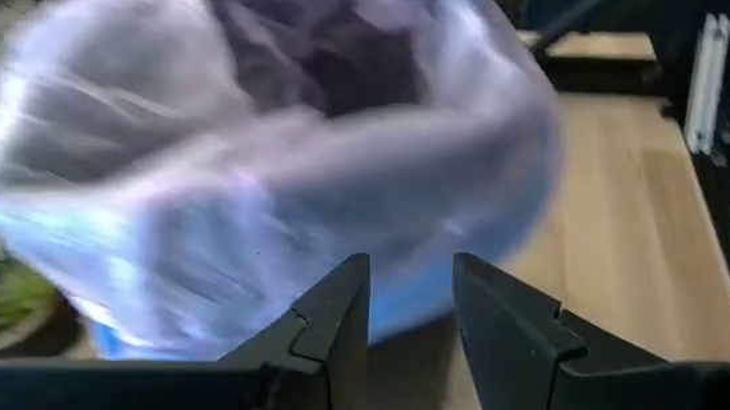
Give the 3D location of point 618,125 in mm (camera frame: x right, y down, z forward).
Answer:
(328, -102, 548)

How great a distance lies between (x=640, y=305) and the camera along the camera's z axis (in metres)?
0.382

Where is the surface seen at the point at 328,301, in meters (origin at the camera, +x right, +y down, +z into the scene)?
(-0.007, 0.017, 0.077)

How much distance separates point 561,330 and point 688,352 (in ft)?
1.255

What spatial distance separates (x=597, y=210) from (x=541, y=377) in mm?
459

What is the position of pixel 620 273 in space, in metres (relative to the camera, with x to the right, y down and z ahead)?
(0.243, 0.065, 0.405)

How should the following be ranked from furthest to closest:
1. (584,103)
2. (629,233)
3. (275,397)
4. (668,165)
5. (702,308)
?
1. (584,103)
2. (668,165)
3. (629,233)
4. (702,308)
5. (275,397)

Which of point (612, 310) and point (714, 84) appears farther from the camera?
point (714, 84)

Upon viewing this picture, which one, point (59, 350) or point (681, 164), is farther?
point (681, 164)

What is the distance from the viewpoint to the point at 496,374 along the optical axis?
7.7 centimetres

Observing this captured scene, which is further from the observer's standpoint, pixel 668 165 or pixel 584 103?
pixel 584 103

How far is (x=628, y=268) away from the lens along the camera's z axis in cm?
40.8

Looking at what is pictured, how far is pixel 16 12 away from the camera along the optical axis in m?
3.354

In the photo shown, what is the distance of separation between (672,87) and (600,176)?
18.5 centimetres

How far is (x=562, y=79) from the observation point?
0.611m

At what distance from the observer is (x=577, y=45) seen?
26.30 inches

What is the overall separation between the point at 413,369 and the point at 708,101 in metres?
0.464

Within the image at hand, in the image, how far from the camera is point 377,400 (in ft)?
1.159

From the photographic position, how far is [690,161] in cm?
49.2

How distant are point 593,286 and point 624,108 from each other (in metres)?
0.302

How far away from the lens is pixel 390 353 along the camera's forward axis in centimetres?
38.0

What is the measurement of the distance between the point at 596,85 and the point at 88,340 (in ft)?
2.257

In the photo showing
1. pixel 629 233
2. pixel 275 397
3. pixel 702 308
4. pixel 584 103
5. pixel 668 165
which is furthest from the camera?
pixel 584 103
